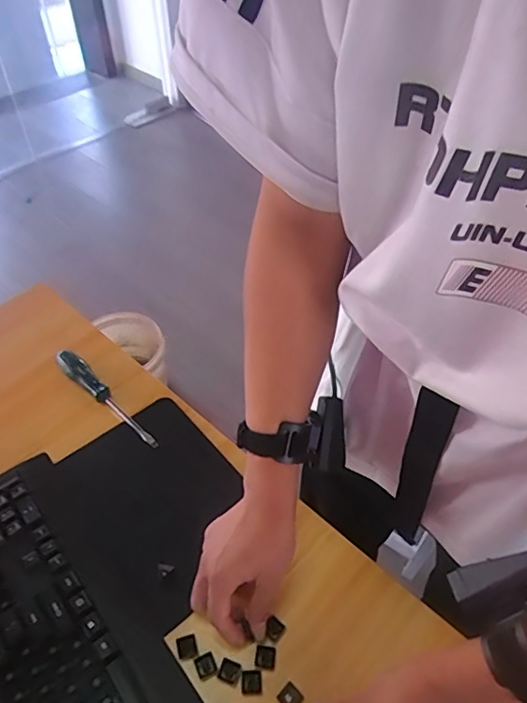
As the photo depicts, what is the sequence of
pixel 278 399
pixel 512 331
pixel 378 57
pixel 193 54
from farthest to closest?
pixel 278 399 > pixel 193 54 > pixel 512 331 > pixel 378 57

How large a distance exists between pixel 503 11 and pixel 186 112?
8.512 feet

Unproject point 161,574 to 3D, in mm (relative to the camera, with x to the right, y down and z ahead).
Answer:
(-101, 221, 516)

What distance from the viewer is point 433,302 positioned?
0.30 metres

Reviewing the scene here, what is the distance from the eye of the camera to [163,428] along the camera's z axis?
0.64 m

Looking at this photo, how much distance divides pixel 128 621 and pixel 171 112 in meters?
2.49

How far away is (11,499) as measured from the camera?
560 mm

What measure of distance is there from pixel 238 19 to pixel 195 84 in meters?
0.04

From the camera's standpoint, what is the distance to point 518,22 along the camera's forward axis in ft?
0.66

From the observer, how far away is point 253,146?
32.8 centimetres

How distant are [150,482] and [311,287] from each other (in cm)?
31.2

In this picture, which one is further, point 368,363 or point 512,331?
point 368,363

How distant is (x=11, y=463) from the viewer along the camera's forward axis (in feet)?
1.99

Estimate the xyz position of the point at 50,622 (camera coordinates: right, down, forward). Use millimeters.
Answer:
(-197, 251, 481)

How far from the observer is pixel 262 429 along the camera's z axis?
0.45 m

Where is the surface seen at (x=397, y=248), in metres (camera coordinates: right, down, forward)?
(0.075, -0.058, 0.293)

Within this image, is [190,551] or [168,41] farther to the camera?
[168,41]

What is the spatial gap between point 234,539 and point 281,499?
0.180 ft

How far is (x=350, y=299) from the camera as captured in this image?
0.37 meters

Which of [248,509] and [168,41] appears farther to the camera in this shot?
[168,41]

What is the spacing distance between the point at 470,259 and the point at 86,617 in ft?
1.48

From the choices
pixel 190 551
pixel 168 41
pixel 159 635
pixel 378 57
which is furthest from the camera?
pixel 168 41

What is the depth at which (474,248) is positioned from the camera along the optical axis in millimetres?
272
